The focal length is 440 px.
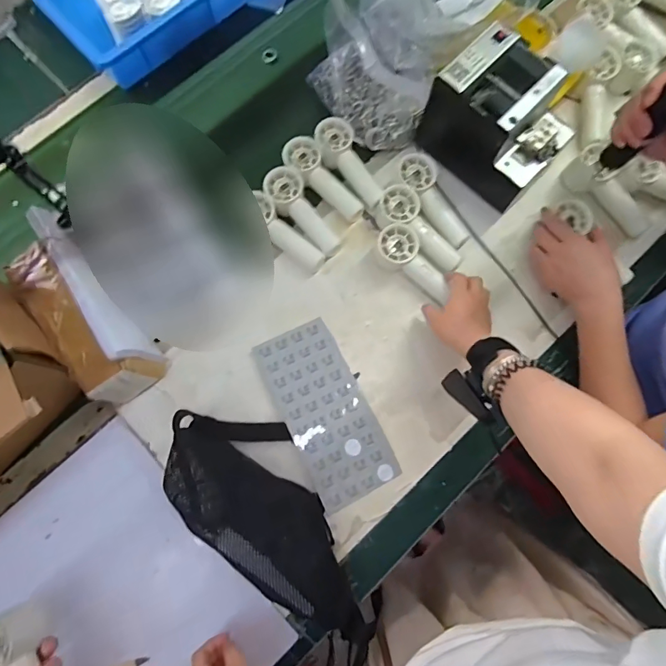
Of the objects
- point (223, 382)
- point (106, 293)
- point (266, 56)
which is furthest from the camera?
point (266, 56)

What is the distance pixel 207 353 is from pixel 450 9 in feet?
2.144

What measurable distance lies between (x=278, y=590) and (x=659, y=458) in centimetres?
40.8

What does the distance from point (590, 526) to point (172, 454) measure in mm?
425

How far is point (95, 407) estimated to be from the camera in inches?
24.33

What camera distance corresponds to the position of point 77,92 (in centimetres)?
76.5

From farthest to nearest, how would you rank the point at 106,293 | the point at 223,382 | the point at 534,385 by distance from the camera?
the point at 223,382 → the point at 106,293 → the point at 534,385

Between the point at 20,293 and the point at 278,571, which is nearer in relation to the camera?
the point at 278,571

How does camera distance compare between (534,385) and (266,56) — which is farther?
(266,56)

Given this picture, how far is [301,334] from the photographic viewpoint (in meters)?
0.639

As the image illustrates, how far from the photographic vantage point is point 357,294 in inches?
25.97

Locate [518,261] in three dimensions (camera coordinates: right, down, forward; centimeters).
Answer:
(27.8, -10.8, 66.2)

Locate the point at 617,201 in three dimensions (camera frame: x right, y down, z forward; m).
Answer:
(0.425, -0.197, 0.660)

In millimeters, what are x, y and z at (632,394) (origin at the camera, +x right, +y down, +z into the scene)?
(371, 77, 547)

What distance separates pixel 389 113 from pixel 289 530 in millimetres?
607

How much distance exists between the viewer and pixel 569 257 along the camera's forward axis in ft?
1.921

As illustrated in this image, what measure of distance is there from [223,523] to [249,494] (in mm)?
43

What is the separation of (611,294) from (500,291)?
0.144m

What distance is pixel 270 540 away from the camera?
1.720 ft

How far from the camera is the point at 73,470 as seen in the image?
59.6 centimetres

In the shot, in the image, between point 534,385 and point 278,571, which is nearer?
point 534,385

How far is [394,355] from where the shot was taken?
63.7 cm

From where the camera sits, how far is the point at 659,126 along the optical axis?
0.496 metres
